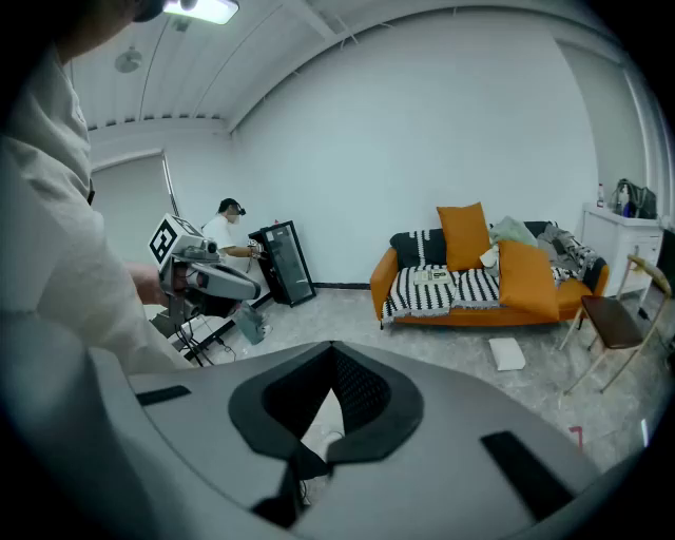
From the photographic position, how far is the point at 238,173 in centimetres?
205.7

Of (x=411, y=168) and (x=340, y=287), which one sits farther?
(x=340, y=287)

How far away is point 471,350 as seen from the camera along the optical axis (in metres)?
0.83

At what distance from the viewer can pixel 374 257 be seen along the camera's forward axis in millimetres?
1702

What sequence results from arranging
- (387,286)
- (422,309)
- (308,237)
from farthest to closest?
(308,237), (387,286), (422,309)

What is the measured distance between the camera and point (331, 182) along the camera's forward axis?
161.7 cm

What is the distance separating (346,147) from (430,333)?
6.140 feet

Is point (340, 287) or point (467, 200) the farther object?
point (340, 287)

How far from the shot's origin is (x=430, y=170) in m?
1.12

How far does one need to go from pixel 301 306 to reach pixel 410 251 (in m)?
1.45

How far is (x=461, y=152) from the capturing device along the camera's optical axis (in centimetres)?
92.7

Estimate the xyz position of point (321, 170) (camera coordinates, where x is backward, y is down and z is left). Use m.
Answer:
(-1.612, -1.072, 0.174)

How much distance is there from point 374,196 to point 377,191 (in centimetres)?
5.5

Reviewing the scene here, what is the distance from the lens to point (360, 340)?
1266 millimetres

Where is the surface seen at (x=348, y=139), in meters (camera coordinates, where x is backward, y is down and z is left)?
(-1.345, -1.268, -0.117)

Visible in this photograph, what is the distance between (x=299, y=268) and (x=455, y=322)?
1.74 meters

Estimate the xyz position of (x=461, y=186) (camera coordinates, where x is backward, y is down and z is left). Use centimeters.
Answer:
(-104.0, -66.8, -103.2)

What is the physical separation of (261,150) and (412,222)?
2260mm

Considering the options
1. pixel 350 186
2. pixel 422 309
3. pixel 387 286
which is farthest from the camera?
pixel 350 186

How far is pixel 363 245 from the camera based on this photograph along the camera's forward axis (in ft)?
5.64

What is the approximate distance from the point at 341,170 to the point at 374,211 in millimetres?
562

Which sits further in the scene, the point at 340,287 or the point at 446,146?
the point at 340,287

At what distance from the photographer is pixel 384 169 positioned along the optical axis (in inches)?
51.71
